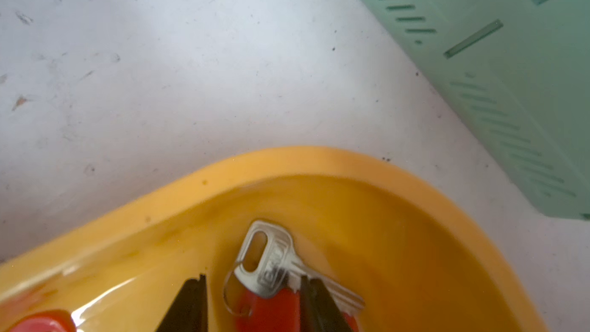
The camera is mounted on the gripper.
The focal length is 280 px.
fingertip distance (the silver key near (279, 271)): 0.017 m
